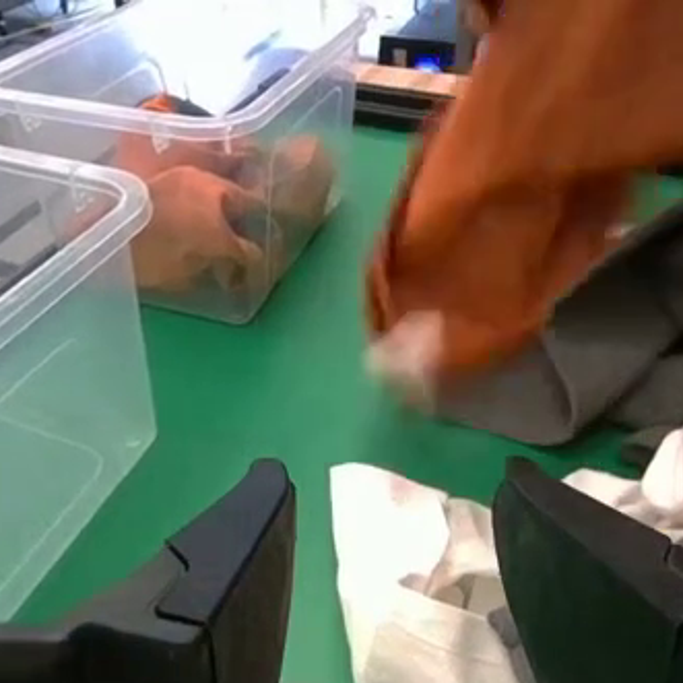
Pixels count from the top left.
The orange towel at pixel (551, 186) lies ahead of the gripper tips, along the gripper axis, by 24.0 centimeters.
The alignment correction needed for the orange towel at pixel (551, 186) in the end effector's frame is 9.7 centimeters to the right and 3.2 centimeters up.
